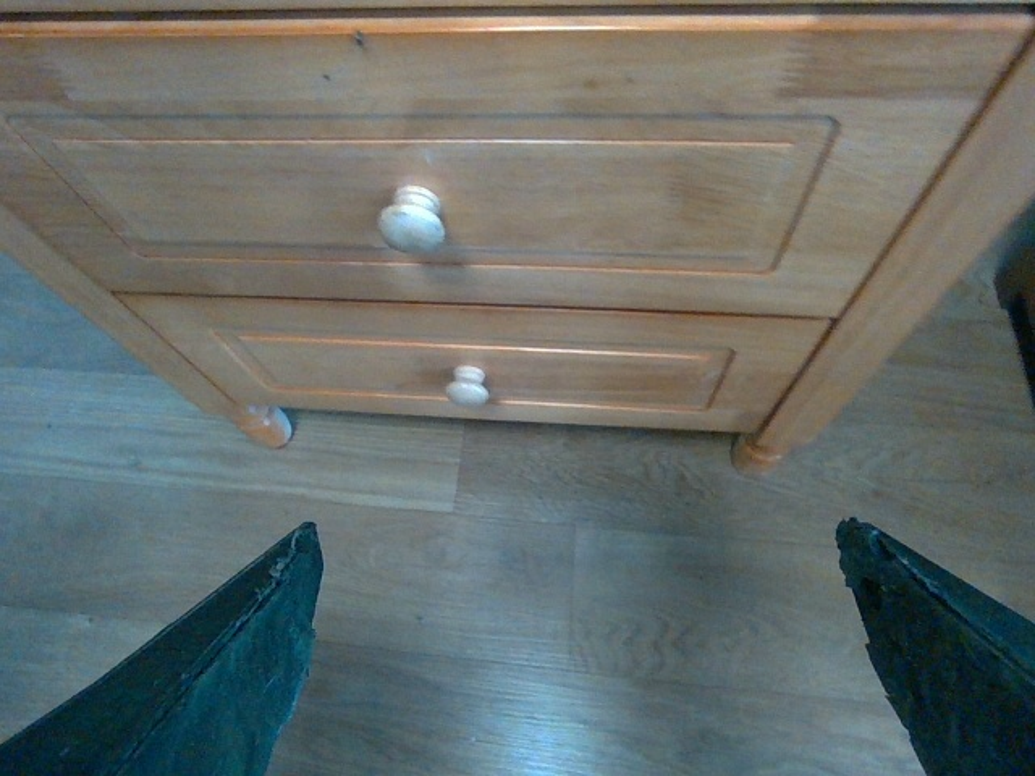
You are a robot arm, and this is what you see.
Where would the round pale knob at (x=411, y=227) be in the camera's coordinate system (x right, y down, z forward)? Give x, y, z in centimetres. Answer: (-4.2, -6.7, 25.3)
